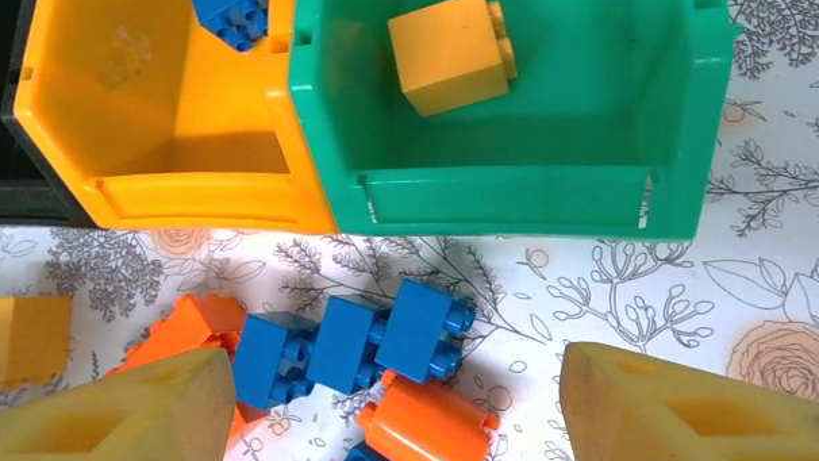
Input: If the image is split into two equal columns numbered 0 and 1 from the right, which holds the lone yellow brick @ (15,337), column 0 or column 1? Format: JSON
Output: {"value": "column 1"}
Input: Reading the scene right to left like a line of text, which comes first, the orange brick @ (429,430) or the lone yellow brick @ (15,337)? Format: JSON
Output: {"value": "the orange brick"}
